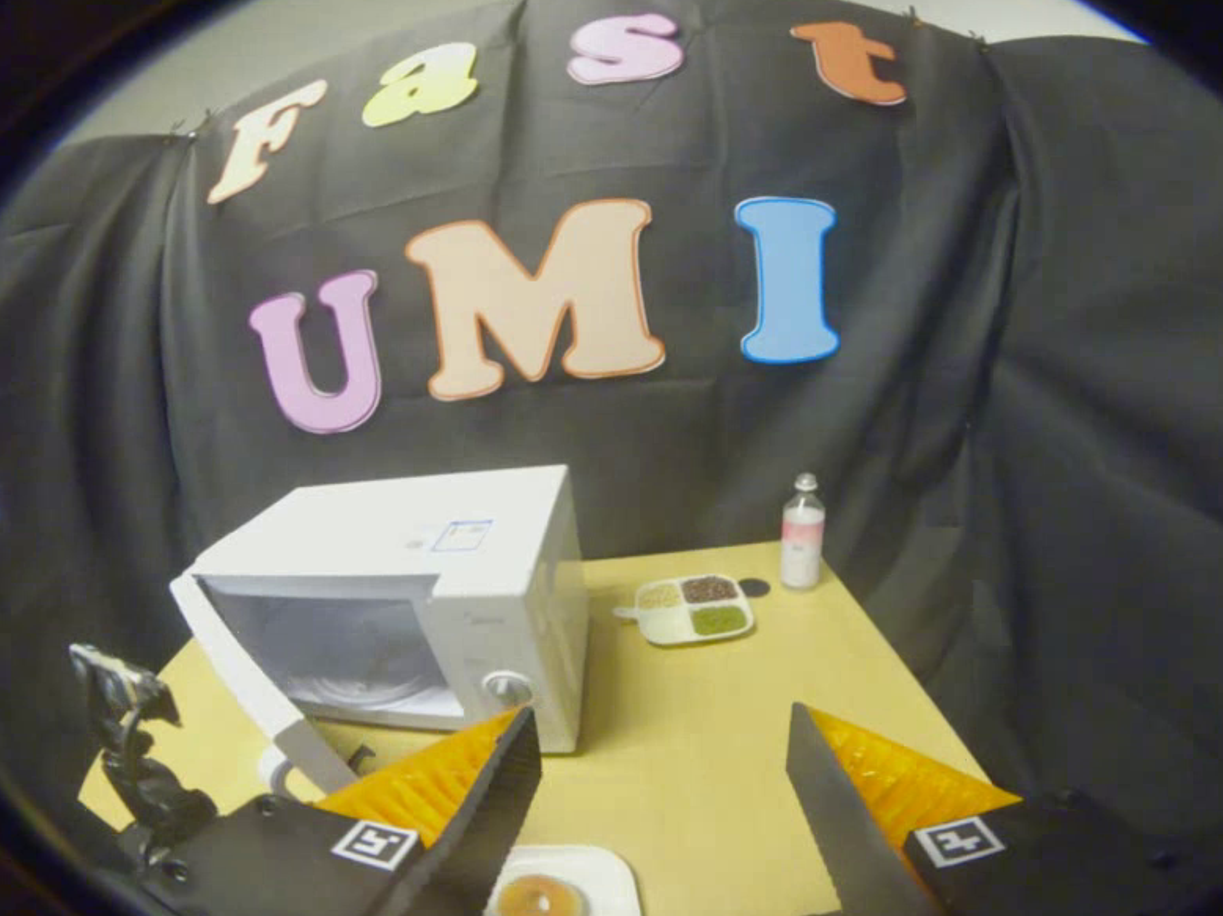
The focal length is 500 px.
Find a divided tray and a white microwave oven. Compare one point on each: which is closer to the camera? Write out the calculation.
Divided tray: pixel (692, 610), depth ≈ 70.1 cm
White microwave oven: pixel (445, 589), depth ≈ 37.0 cm
Comparison: 37.0 < 70.1
Closer to the camera: white microwave oven
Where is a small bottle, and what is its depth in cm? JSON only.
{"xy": [802, 533], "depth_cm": 69.4}
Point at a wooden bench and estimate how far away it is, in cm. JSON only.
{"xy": [697, 747], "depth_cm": 47.6}
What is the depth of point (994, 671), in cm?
78.7
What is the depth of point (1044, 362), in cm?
58.3
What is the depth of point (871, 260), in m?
0.669
